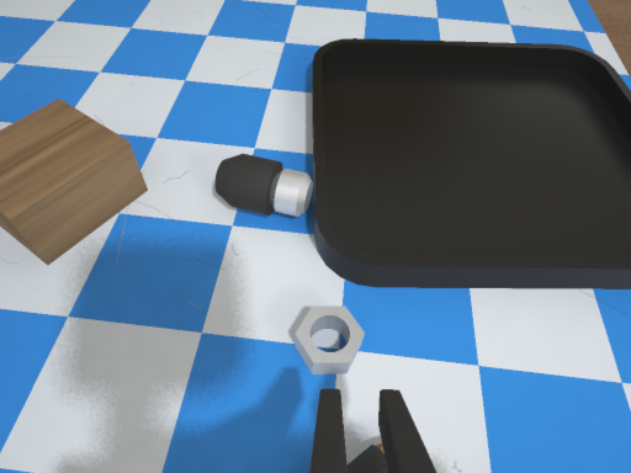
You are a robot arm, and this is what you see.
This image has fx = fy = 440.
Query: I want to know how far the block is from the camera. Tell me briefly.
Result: Roughly 153 mm.
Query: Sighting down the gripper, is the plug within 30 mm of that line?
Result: nope
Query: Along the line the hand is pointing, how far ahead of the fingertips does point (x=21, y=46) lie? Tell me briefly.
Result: Approx. 172 mm.
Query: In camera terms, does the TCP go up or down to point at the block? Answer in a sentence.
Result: It has to go up to point at the block.
